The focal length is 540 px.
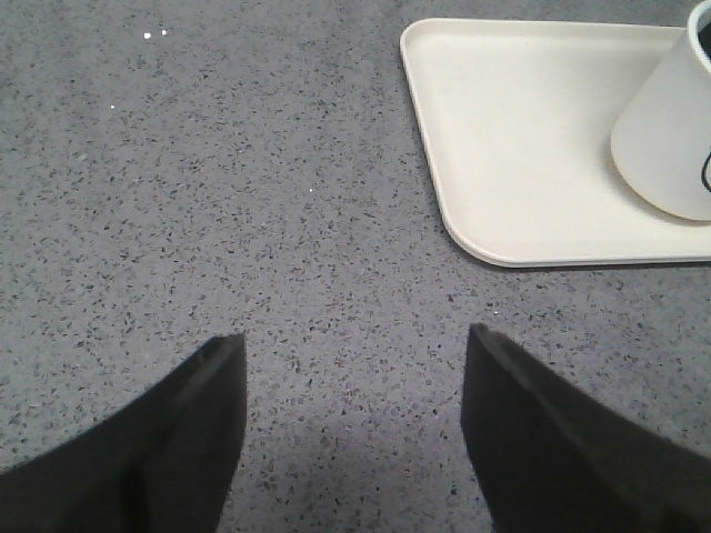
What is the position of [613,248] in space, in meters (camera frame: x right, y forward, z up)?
(0.145, 0.310, -0.004)

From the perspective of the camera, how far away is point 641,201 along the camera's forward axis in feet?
1.091

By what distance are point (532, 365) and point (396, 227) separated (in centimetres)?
20.6

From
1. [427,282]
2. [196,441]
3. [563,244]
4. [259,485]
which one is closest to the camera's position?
[196,441]

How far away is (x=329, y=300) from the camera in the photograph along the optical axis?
0.889 ft

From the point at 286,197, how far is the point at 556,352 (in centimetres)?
16.3

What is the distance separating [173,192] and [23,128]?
100mm

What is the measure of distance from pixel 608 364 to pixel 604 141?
163 millimetres

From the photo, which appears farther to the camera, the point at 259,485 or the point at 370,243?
the point at 370,243

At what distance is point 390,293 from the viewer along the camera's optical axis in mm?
277

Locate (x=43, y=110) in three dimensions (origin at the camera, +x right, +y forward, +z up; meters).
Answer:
(-0.185, 0.325, 0.078)

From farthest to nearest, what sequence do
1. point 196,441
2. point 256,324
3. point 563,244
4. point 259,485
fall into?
point 563,244
point 256,324
point 259,485
point 196,441

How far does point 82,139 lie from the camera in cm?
31.5

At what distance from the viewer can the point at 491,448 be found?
0.337ft

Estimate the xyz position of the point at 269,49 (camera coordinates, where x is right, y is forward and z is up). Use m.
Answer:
(-0.061, 0.385, 0.135)

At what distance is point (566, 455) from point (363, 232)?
0.739ft

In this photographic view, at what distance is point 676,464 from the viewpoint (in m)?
0.069

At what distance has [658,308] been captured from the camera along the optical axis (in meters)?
0.290

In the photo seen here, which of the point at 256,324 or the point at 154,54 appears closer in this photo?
the point at 256,324

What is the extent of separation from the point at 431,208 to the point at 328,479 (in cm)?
15.7

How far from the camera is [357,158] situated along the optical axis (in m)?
0.331

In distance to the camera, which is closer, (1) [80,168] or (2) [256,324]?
(2) [256,324]

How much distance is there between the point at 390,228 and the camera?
30.2 cm
